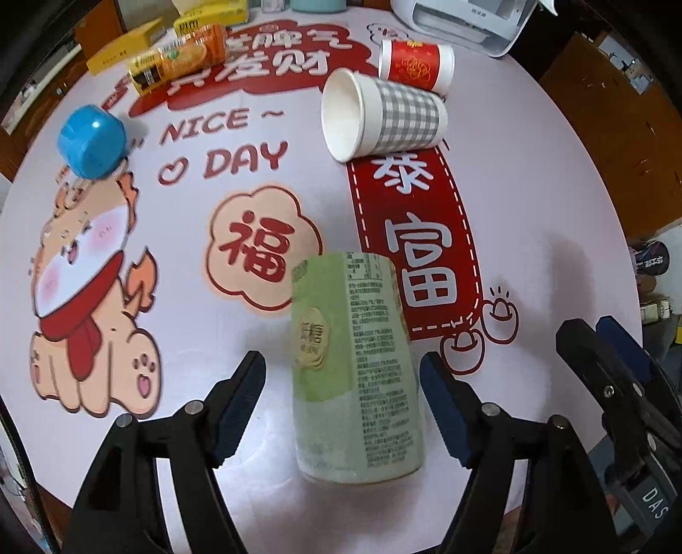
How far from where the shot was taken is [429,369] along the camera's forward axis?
4.11 inches

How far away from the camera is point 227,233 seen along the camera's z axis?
16.8 centimetres

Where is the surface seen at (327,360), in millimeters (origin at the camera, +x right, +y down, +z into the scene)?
(-5, 29, 103)

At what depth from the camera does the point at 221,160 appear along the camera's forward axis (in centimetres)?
18.1

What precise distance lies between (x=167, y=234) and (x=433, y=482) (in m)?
0.269

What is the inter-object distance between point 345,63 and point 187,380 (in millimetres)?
366

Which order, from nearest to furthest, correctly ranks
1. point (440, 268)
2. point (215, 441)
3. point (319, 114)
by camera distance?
point (215, 441)
point (440, 268)
point (319, 114)

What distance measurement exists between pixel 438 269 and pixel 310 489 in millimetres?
177

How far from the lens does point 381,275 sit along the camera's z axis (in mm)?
117

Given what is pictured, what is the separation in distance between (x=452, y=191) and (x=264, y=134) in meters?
0.169

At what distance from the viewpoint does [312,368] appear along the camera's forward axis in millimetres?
105

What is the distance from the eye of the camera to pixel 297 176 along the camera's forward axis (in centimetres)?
18.4

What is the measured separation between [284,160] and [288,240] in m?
0.071

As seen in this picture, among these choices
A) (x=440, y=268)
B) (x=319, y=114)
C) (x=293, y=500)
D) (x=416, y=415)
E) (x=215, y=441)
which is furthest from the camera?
(x=319, y=114)

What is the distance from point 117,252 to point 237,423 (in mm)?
176

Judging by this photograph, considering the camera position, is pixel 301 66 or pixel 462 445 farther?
pixel 301 66

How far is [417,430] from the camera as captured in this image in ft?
0.325

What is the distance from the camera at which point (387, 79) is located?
220 millimetres

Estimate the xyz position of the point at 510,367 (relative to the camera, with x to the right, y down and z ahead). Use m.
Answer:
(0.137, 0.063, 0.171)

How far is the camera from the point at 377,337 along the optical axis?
0.105 metres

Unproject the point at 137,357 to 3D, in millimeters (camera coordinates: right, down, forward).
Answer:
(-142, 48, 139)

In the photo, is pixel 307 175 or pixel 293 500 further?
pixel 307 175

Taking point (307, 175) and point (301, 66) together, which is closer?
point (307, 175)
